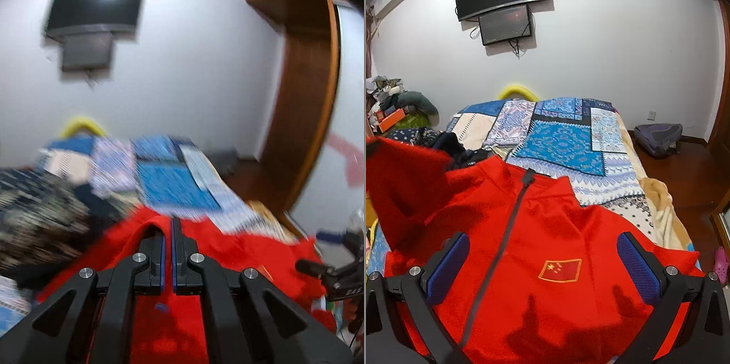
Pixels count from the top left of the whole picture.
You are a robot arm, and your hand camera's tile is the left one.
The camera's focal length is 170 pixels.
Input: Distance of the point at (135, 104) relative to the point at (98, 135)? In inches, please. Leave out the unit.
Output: 15.2
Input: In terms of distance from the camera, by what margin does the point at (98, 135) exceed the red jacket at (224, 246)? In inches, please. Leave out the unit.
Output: 34.1
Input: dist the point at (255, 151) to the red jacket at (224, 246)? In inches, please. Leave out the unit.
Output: 83.9
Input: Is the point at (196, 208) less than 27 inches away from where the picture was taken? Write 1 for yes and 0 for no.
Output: 1
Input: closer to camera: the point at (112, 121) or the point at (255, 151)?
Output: point at (112, 121)
